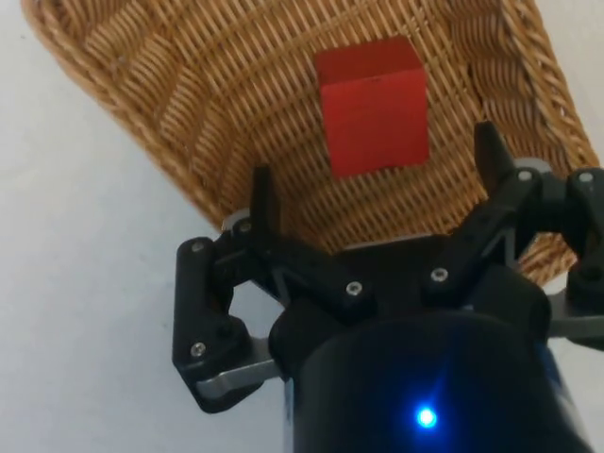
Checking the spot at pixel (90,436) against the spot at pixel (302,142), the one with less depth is the spot at pixel (302,142).
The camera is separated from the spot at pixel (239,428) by 0.534 meters.
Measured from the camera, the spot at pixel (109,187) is 0.376 meters away.
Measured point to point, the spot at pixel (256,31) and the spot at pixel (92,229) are 0.181 meters apart.
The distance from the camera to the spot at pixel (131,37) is 0.293 meters.
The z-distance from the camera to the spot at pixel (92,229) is 0.396 meters.
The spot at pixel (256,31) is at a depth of 0.308 meters.
